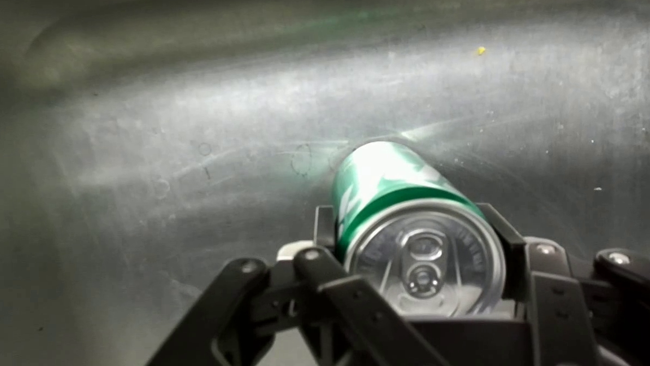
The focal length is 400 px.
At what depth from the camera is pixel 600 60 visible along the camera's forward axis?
210 millimetres

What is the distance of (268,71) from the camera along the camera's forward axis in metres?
0.210

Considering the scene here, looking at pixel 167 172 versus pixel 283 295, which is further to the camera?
pixel 167 172

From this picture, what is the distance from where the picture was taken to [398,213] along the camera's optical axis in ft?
0.437

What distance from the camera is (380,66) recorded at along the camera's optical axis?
21.1 cm

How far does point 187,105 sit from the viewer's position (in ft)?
0.698

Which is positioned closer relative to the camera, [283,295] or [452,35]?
[283,295]

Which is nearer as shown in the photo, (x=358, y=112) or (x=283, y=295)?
(x=283, y=295)

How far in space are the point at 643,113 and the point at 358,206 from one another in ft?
0.592

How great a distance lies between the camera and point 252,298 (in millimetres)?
107

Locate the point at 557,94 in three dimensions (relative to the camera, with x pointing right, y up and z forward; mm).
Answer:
(125, 47, 214)

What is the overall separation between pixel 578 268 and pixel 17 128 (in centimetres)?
23.9

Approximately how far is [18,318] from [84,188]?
0.068 metres

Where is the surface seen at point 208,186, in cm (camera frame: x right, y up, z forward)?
(-6.5, -0.2, 22.3)

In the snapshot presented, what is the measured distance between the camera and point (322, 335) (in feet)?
0.346

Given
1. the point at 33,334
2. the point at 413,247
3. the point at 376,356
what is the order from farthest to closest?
the point at 33,334 > the point at 413,247 > the point at 376,356

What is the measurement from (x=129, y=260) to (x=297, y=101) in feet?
0.434

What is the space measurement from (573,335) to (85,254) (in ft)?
0.760

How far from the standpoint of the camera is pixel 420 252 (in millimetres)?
136

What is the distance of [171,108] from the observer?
21.3 centimetres

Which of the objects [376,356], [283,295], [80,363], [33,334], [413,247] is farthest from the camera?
[80,363]

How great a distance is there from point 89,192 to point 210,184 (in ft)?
0.209

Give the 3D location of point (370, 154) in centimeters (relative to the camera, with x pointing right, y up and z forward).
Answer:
(2.3, 1.4, 20.1)
